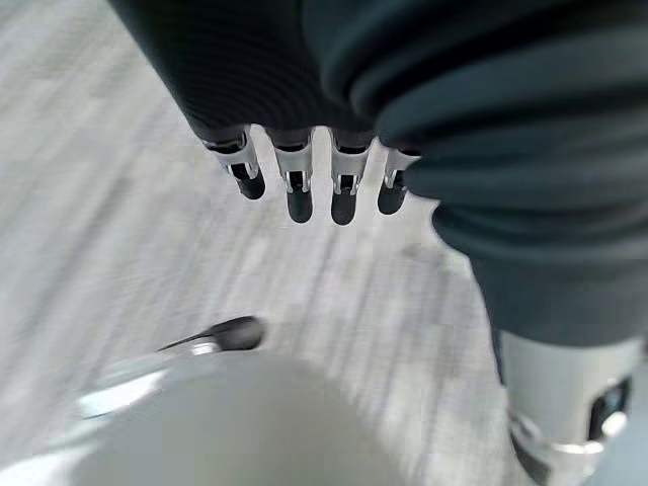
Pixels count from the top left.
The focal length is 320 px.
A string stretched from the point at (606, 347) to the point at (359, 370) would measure 0.585m.
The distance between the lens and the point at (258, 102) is 0.081m.
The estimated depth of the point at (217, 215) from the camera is 0.632m.
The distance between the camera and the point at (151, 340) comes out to 0.548m.
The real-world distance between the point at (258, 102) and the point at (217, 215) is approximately 0.593m.
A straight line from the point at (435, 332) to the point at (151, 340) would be 0.547m long.
